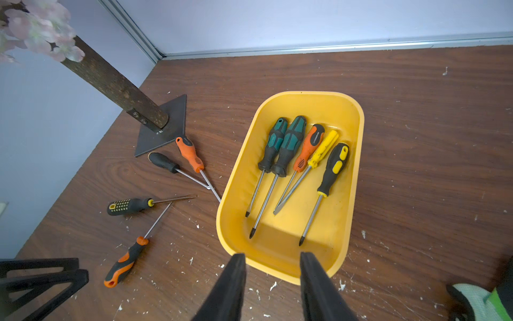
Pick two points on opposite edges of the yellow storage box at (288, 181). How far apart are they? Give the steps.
Real size ~ 24.5 cm
Endpoints: (276, 276), (301, 91)
Size in pixels = sqrt((301 - 276)**2 + (276 - 91)**2) = 187 px
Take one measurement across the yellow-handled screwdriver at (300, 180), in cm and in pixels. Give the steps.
Real size ~ 15.3 cm
Endpoints: (279, 211), (336, 131)
Size in pixels = sqrt((336 - 279)**2 + (211 - 131)**2) = 98 px
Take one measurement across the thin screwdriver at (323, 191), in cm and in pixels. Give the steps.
Real size ~ 15.5 cm
Endpoints: (301, 245), (344, 143)
Size in pixels = sqrt((344 - 301)**2 + (245 - 143)**2) = 111 px
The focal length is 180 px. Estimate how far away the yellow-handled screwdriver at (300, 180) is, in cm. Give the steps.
Distance from the camera = focal length * real size / size in pixels = 180 * 15.3 / 98 = 28.1 cm
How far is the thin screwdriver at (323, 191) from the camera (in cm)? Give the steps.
Distance from the camera = focal length * real size / size in pixels = 180 * 15.5 / 111 = 25.1 cm
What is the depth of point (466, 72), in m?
0.301
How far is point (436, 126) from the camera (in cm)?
27.6
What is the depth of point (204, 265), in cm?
29.2
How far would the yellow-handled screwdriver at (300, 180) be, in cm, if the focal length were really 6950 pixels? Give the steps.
Distance from the camera = focal length * real size / size in pixels = 6950 * 15.3 / 98 = 1085.1 cm
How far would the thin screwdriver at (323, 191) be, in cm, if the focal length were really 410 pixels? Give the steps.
Distance from the camera = focal length * real size / size in pixels = 410 * 15.5 / 111 = 57.3 cm
